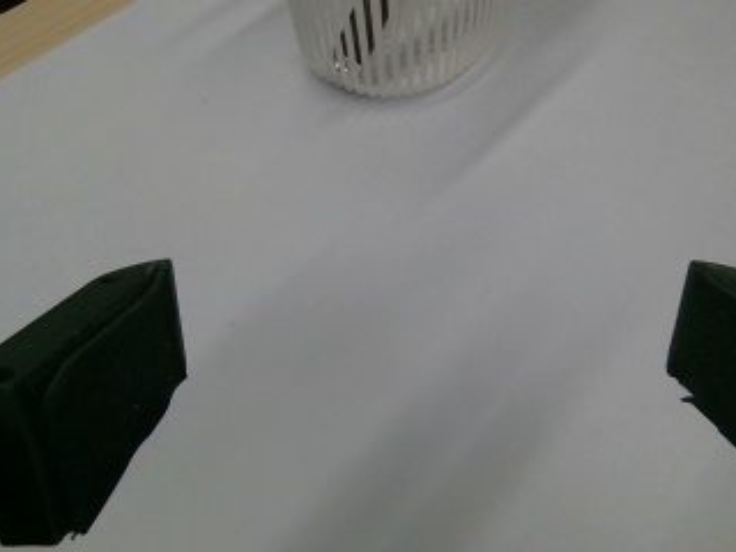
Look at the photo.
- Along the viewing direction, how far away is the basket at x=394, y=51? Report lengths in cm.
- 23.9 centimetres
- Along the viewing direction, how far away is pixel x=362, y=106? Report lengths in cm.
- 27.0 centimetres
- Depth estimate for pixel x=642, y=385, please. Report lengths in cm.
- 19.1 centimetres
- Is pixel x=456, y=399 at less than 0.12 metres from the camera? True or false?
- false
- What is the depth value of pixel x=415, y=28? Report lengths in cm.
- 22.9 centimetres
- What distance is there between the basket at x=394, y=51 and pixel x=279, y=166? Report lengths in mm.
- 79 millimetres
